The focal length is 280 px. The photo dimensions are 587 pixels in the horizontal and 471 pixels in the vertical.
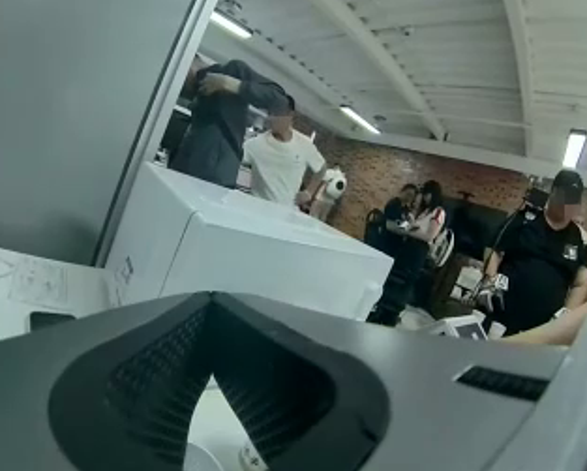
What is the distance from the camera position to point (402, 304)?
2.834 meters

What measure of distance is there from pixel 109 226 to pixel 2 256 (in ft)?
0.821

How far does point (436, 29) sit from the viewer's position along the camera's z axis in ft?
7.185

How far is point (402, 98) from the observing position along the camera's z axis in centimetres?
386.5

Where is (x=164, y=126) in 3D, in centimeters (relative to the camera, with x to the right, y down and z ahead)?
(-29.1, -24.1, 56.6)

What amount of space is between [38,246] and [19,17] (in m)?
0.475

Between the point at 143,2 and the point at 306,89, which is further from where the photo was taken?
the point at 306,89

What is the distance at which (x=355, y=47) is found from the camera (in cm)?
289.6

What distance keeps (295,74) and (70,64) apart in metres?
3.936

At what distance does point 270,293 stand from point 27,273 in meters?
0.418

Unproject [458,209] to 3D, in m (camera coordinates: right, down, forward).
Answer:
(2.386, -0.269, 4.100)

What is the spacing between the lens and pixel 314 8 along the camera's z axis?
2.321 meters

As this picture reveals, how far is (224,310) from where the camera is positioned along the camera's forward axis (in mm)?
104

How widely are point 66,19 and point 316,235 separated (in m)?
0.606

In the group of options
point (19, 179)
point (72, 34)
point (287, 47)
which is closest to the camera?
point (72, 34)

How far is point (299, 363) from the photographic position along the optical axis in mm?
79

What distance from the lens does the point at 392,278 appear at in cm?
285.7

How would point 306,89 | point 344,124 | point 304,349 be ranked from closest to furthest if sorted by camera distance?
point 304,349 → point 306,89 → point 344,124

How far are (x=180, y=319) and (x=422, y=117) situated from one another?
4.701m

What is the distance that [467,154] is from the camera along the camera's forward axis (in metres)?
4.150

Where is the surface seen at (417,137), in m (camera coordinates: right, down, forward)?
(2.084, -1.474, 4.513)

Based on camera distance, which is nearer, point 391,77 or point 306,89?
point 391,77

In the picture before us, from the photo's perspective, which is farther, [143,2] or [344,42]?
[344,42]
